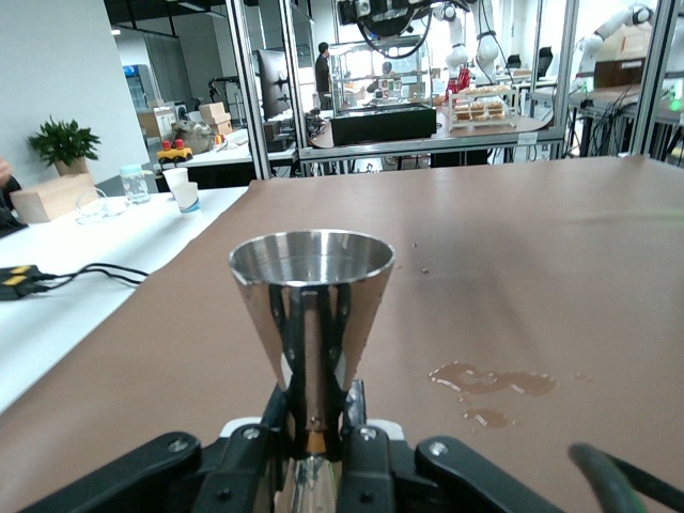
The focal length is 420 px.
Pixel (152, 371) lies at roughly 497 mm from the camera.
Pixel (254, 99) lies at roughly 1257 mm from the camera.
Pixel (580, 408) lies at roughly 382 mm from the camera.
Pixel (283, 81) lies at roughly 2170 mm from the camera.
Pixel (661, 466) lies at roughly 323 mm from the camera.
Pixel (511, 205) lies at roughly 922 mm from the camera.
Pixel (518, 275) sits 628 mm from the camera.
Measured point to point, pixel (152, 371) and pixel (511, 205) are 782 mm apart.
